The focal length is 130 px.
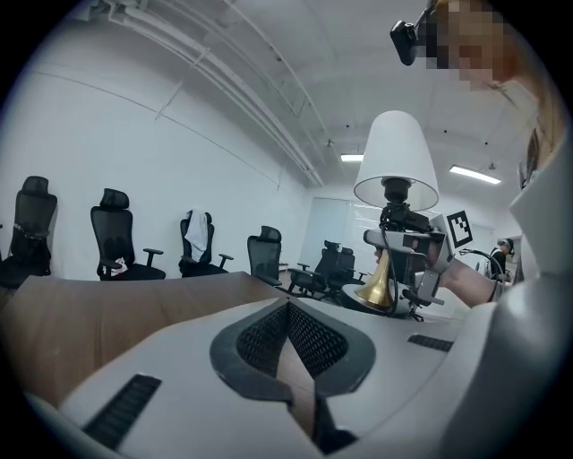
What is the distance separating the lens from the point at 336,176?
3.622m

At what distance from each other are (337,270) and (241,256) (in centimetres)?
192.0

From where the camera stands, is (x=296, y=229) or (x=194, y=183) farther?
(x=296, y=229)

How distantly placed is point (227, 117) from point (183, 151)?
0.938m

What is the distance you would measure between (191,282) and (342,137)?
11.925 ft

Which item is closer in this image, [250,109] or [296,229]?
[250,109]

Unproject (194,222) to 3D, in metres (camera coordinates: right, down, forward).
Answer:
(-1.138, -0.109, 1.493)

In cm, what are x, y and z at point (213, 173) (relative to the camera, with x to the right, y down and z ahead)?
(-104.0, -82.9, 171.0)

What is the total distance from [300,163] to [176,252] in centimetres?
280.0

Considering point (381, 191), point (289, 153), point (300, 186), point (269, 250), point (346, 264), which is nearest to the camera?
point (381, 191)

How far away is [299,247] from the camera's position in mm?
4051

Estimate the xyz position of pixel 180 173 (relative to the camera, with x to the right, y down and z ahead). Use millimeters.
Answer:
(-1306, -716, 1343)

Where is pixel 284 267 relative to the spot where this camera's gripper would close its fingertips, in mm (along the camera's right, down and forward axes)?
(-67, 897, 3379)

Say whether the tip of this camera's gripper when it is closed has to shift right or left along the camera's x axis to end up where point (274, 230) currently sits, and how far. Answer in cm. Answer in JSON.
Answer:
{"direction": "left", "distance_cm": 14.6}

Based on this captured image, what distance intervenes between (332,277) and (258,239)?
6.299 ft

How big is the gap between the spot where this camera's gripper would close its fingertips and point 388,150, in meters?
0.240

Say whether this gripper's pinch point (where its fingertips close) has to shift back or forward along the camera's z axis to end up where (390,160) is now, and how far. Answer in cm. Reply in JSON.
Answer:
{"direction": "forward", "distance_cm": 4.7}

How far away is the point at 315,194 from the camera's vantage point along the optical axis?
389.6cm

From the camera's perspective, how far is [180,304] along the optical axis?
1.340 ft

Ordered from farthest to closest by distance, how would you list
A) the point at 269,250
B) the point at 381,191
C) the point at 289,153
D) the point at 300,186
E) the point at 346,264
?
the point at 300,186 > the point at 346,264 > the point at 289,153 > the point at 269,250 > the point at 381,191

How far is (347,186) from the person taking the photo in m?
3.427

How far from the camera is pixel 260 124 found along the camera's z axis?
1797mm

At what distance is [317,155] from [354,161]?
1.066 meters

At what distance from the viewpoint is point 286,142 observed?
2217 millimetres

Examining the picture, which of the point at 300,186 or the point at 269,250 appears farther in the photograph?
the point at 300,186

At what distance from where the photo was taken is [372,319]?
7.5 centimetres

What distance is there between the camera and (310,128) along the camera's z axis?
8.795ft
